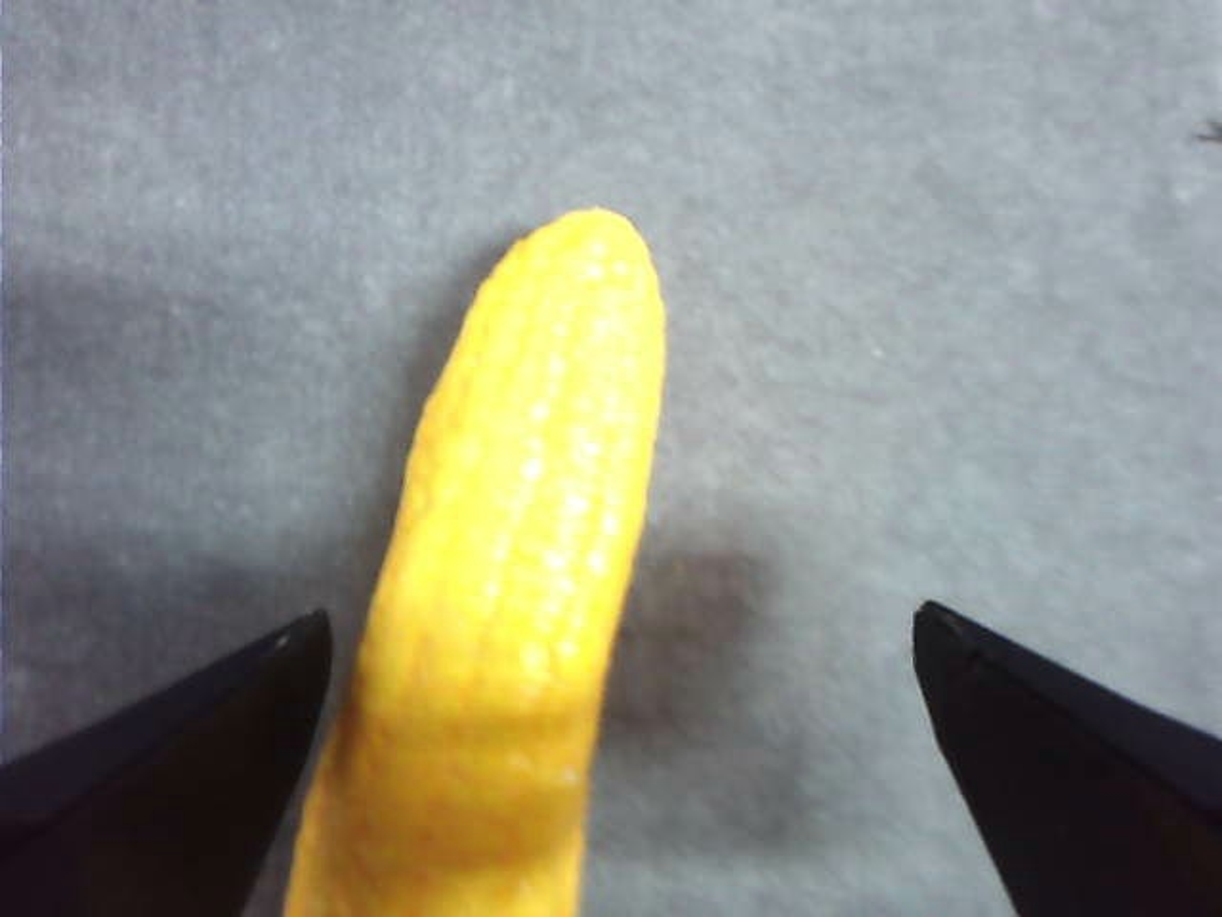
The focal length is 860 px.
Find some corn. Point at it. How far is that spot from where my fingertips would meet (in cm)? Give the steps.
Where the fingertips would meet: at (624, 635), depth ≈ 13.3 cm
Corn: at (518, 595), depth ≈ 12.7 cm
Forward = object depth − fingertip depth = 12.7 − 13.3 = -0.6 cm
Right of the fingertips ≈ -1.6 cm
Down from the fingertips ≈ -0.7 cm
Straight-line distance = √(forward² + right² + down²) = √((-0.6)² + (-1.6)² + (-0.7)²) = 1.8 cm
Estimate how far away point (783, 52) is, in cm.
17.6
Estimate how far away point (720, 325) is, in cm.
17.0
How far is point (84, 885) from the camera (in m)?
0.08
